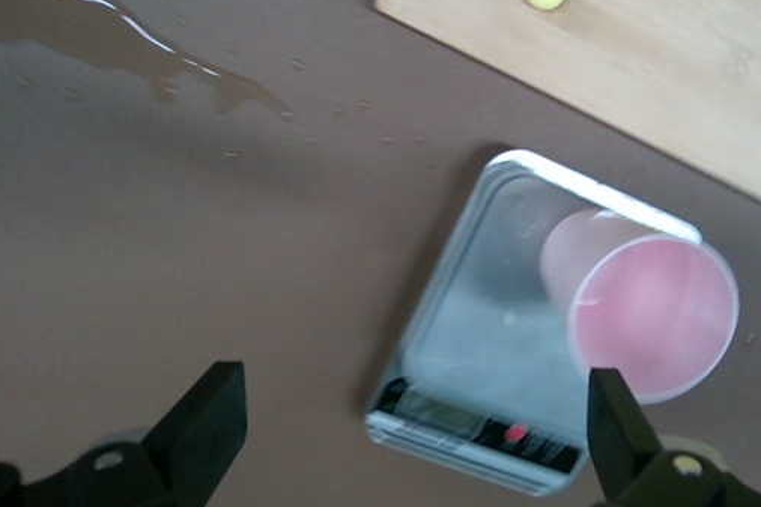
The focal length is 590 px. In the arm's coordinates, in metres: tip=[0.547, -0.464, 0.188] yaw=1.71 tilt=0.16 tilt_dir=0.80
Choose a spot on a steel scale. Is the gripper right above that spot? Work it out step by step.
Steel scale: pixel (482, 322)
Going straight down, the gripper lands at: (404, 213)
Error right in the image ~ 0.040 m
Error up in the image ~ -0.057 m
Image right, in the arm's axes = (cos(yaw), sin(yaw)) = (cos(1.71), sin(1.71)) = (-0.139, 0.990)
Image up, in the arm's axes = (-sin(yaw), cos(yaw)) = (-0.990, -0.139)
Move = error right * image right + error up * image up = 0.040 * (-0.139, 0.990) + (-0.057) * (-0.990, -0.139) = (0.051, 0.048) m
Target = tip + move = (0.547, -0.464) + (0.051, 0.048) = (0.598, -0.416) m
Distance to move = sqrt(0.051**2 + 0.048**2) = 0.070 m
Lined up (within 0.02 m)? 0.070 >= 0.02, so no
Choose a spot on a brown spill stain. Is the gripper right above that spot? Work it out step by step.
Brown spill stain: pixel (60, 6)
Going straight down, the gripper lands at: (404, 213)
Error right in the image ~ -0.179 m
Error up in the image ~ 0.124 m
Image right, in the arm's axes = (cos(yaw), sin(yaw)) = (cos(1.71), sin(1.71)) = (-0.139, 0.990)
Image up, in the arm's axes = (-sin(yaw), cos(yaw)) = (-0.990, -0.139)
Move = error right * image right + error up * image up = -0.179 * (-0.139, 0.990) + 0.124 * (-0.990, -0.139) = (-0.098, -0.194) m
Target = tip + move = (0.547, -0.464) + (-0.098, -0.194) = (0.449, -0.658) m
Distance to move = sqrt((-0.098)**2 + (-0.194)**2) = 0.217 m
Lined up (within 0.02 m)? 0.217 >= 0.02, so no
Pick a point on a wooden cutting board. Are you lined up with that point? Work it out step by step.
Wooden cutting board: pixel (751, 98)
Going straight down, the gripper lands at: (404, 213)
Error right in the image ~ 0.206 m
Error up in the image ~ 0.064 m
Image right, in the arm's axes = (cos(yaw), sin(yaw)) = (cos(1.71), sin(1.71)) = (-0.139, 0.990)
Image up, in the arm's axes = (-sin(yaw), cos(yaw)) = (-0.990, -0.139)
Move = error right * image right + error up * image up = 0.206 * (-0.139, 0.990) + 0.064 * (-0.990, -0.139) = (-0.092, 0.195) m
Target = tip + move = (0.547, -0.464) + (-0.092, 0.195) = (0.455, -0.269) m
Distance to move = sqrt((-0.092)**2 + 0.195**2) = 0.216 m
Lined up (within 0.02 m)? 0.216 >= 0.02, so no
